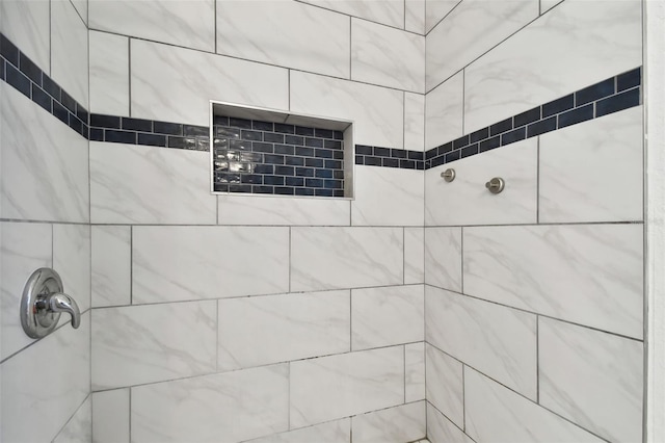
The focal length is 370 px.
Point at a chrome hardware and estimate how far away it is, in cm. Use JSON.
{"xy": [46, 304], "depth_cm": 97.4}
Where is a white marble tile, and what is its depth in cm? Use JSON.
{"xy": [561, 272], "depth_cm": 115.1}
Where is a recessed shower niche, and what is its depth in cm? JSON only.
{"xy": [280, 153], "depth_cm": 167.7}
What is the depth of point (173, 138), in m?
1.402
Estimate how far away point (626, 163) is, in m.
1.005
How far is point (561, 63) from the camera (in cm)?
116.2
